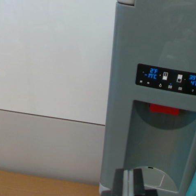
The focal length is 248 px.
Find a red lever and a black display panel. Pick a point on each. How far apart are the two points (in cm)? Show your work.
Red lever: pixel (163, 109), depth ≈ 32.4 cm
Black display panel: pixel (173, 79), depth ≈ 28.9 cm
Difference across the image ≈ 3.6 cm
Depth difference = 32.4 - 28.9 = 3.5 cm
Total distance = sqrt(difference across the image^2 + depth difference^2) = sqrt(3.6^2 + 3.5^2) = 5.0 cm
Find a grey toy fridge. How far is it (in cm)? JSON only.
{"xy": [177, 45], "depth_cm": 27.1}
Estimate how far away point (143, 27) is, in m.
0.266
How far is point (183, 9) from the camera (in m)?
0.255
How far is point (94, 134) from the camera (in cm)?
61.7
